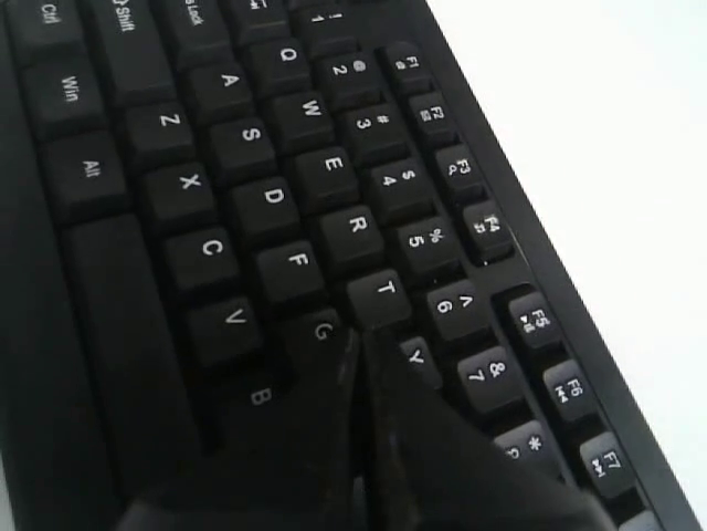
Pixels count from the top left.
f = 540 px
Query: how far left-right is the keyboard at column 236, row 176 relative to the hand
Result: 3.2 cm to the left or so.
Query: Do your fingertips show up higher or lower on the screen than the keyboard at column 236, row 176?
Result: In the frame, the fingertips appear lower than the keyboard at column 236, row 176.
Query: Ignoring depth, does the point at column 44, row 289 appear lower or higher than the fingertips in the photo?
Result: The point at column 44, row 289 is higher in the photo.
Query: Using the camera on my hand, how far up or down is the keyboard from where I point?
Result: Estimate: 4.0 cm up.
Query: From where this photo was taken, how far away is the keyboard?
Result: About 14.3 cm.
